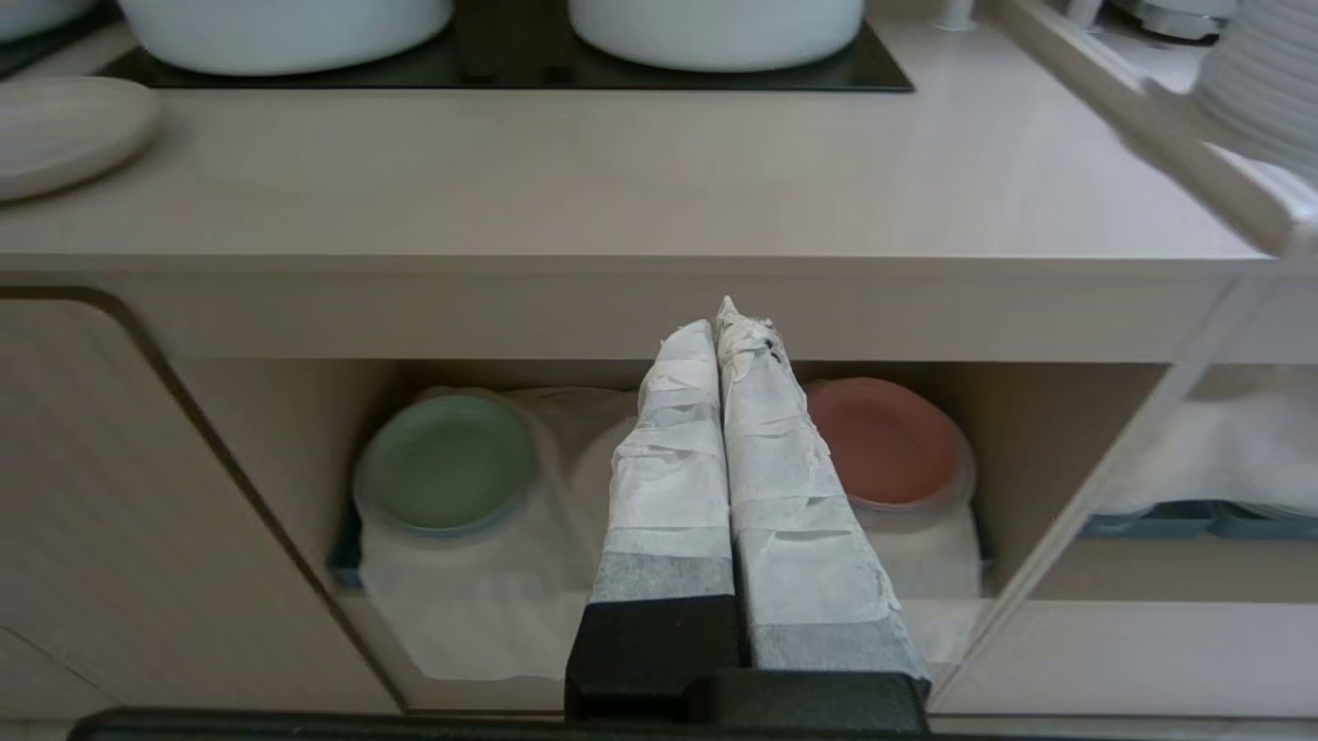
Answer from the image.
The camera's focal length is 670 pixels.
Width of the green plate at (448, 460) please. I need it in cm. I'd estimate 19.3 centimetres.
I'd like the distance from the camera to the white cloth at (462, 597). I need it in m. Roughly 0.765 metres from the viewpoint.
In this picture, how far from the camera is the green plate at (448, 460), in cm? It's about 82.5 centimetres away.
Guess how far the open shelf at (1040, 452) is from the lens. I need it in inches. It's roughly 27.4 inches from the lens.
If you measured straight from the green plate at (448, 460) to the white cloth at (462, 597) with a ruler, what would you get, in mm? Just about 165 millimetres.
